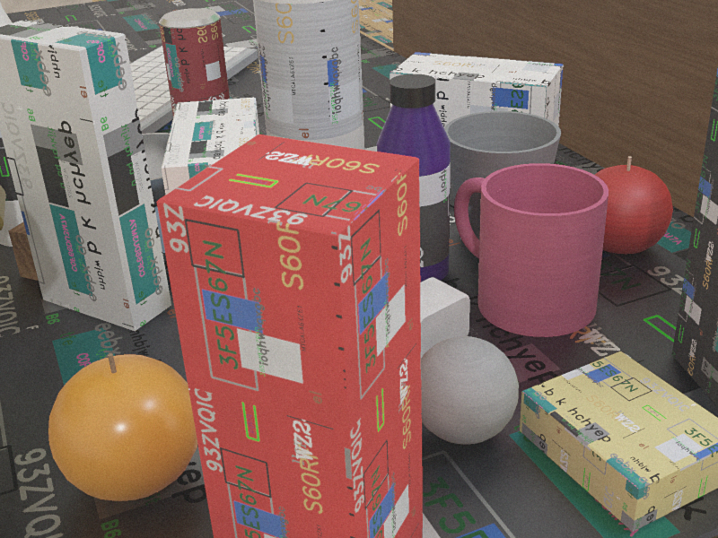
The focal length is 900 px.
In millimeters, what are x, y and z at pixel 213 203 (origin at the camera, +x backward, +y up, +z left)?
(-296, 22, 48)

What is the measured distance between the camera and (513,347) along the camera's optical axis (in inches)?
21.93

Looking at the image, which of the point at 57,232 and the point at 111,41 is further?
the point at 57,232

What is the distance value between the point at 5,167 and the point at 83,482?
0.33m

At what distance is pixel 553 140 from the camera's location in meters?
0.63

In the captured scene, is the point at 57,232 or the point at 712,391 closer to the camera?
the point at 712,391

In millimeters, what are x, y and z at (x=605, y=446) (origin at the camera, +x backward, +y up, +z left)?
(-433, -86, -119)

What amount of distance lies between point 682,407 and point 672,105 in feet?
2.23

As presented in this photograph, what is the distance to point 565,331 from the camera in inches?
22.27

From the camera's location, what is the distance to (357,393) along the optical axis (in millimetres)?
311

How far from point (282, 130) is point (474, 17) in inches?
29.06

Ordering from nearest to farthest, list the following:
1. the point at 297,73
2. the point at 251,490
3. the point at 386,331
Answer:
the point at 386,331 < the point at 251,490 < the point at 297,73

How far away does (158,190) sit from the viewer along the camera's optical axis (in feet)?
2.37

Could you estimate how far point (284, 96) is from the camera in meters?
0.75

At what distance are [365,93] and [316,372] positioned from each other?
0.72m

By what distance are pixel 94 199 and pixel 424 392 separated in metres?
0.24

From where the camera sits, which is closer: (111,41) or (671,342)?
(111,41)

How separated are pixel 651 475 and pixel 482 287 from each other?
19.5 cm

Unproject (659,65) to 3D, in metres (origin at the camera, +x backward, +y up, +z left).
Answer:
(-1.053, 0.239, -0.353)

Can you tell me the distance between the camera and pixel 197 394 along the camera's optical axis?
33.8 cm

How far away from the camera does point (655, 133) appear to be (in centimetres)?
108.7

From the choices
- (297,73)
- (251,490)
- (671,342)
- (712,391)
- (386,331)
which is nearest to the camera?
(386,331)

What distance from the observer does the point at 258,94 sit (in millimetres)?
1002
